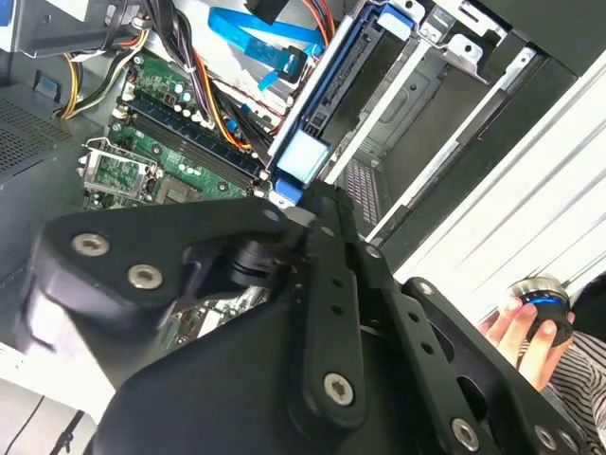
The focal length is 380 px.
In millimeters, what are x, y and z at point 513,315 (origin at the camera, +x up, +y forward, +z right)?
(-101, 415, 237)

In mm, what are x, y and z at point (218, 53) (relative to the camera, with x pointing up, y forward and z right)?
(158, 346, -77)

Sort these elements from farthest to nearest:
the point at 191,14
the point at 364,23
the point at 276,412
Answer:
1. the point at 191,14
2. the point at 364,23
3. the point at 276,412

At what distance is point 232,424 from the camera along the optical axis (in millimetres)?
60

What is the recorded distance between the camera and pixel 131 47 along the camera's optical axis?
31.5cm

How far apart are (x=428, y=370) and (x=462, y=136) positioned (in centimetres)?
14.7

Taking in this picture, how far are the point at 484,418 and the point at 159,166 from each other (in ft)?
1.20

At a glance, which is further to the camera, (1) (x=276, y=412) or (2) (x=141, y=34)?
(2) (x=141, y=34)

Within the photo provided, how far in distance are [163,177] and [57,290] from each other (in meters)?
0.35

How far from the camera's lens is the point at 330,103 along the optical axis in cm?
20.7

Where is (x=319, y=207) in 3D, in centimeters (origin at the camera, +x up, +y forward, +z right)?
(0.7, 14.1, 0.7)

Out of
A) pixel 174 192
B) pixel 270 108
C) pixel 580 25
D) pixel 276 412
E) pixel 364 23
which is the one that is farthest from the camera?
pixel 174 192

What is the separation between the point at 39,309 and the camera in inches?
2.73

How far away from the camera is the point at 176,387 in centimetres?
6.2

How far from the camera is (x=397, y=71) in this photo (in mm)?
197

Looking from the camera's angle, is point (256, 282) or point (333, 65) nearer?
point (256, 282)

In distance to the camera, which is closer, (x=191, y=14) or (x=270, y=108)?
(x=270, y=108)

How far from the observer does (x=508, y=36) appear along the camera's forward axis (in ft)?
0.55

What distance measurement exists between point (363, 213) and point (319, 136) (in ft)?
0.25

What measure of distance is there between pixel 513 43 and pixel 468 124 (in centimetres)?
4.0

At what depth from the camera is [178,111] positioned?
0.35m

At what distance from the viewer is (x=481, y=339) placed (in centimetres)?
10.7

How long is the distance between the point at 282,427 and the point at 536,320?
1.425 ft
